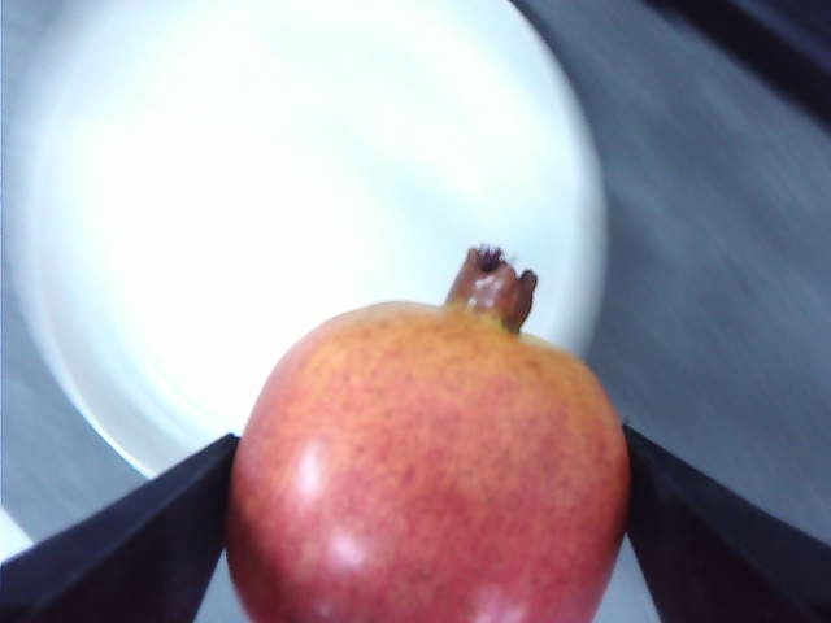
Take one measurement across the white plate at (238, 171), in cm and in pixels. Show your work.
Physical span ≈ 22.7 cm
Opposite edges: (15, 266), (575, 104)
Apparent span = √((575 − 15)² + (266 − 104)²) = 583 px
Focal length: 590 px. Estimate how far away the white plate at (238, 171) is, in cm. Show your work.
Depth = focal length × physical span / apparent span = 590 × 22.7 / 583 = 23.0 cm
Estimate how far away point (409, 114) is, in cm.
21.3
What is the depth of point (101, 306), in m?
0.220
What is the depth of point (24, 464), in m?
0.237
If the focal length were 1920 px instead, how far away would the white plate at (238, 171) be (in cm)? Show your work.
Depth = focal length × physical span / apparent span = 1920 × 22.7 / 583 = 74.8 cm
